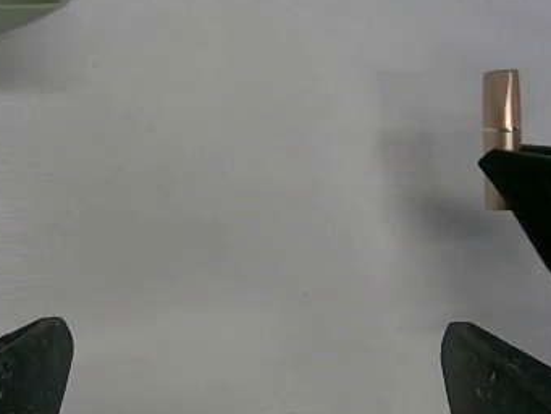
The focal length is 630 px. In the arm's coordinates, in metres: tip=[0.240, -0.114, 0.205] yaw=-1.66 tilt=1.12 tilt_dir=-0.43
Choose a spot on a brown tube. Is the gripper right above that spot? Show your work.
Brown tube: at (503, 115)
Where the gripper would land: (48, 335)
Gap right in the image ≈ 0.209 m
Gap up in the image ≈ 0.121 m
Image right, in the arm's axes = (cos(yaw), sin(yaw)) = (cos(-1.66), sin(-1.66)) = (-0.089, -0.996)
Image up, in the arm's axes = (-sin(yaw), cos(yaw)) = (0.996, -0.089)
Move = gap right * image right + gap up * image up = 0.209 * (-0.089, -0.996) + 0.121 * (0.996, -0.089) = (0.102, -0.219) m
New position = tip + move = (0.240, -0.114) + (0.102, -0.219) = (0.342, -0.333) m
Distance to move = sqrt(0.102^2 + (-0.219)^2) = 0.242 m
Lined up (within 0.02 m)? 0.242 >= 0.02, so no
